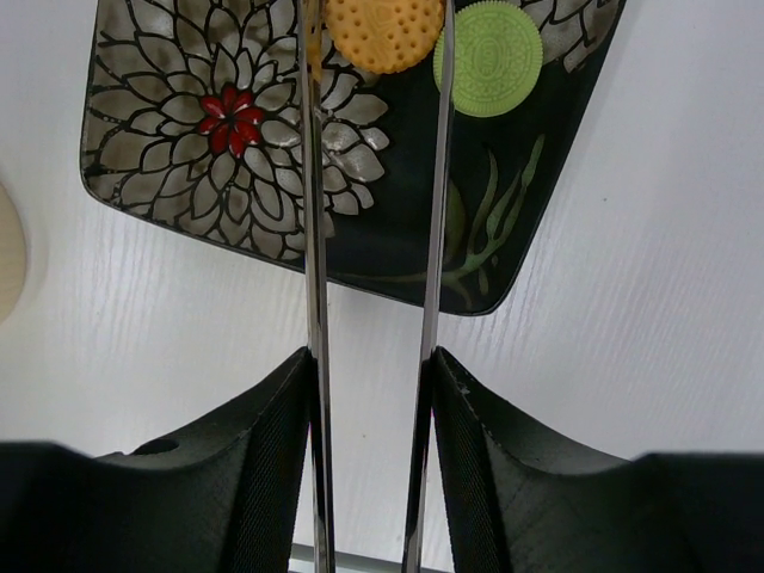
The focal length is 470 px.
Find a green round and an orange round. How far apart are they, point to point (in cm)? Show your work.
Green round: at (492, 42), depth ≈ 18.9 cm
Orange round: at (384, 30), depth ≈ 18.7 cm
Offset in the image plane ≈ 4.4 cm
Depth offset = 18.9 - 18.7 = 0.2 cm
Straight-line distance = √(offset in the image plane² + depth offset²) = √(4.4² + 0.2²) = 4.4 cm
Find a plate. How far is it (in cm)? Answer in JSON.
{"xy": [167, 155], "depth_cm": 20.4}
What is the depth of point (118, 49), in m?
0.19
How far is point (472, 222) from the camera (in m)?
0.21
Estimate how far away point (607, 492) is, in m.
0.04
